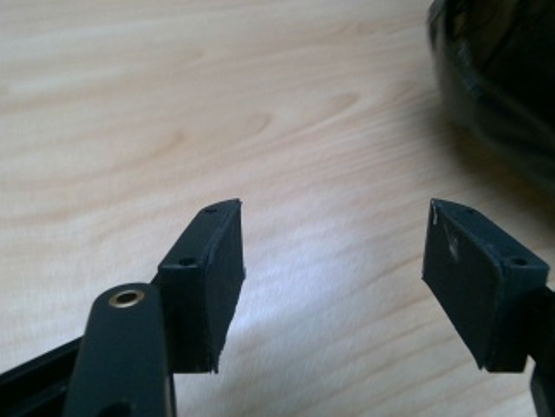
What's the camera's distance to the surface at [77, 273]? Answer in cm. Just the number.
14.1
Is the camera closer to the surface at [195, 275] than to the surface at [377, 44]?
yes
I'd like the distance from the camera to the surface at [425, 21]. Answer in cm. Just the number.
24.9
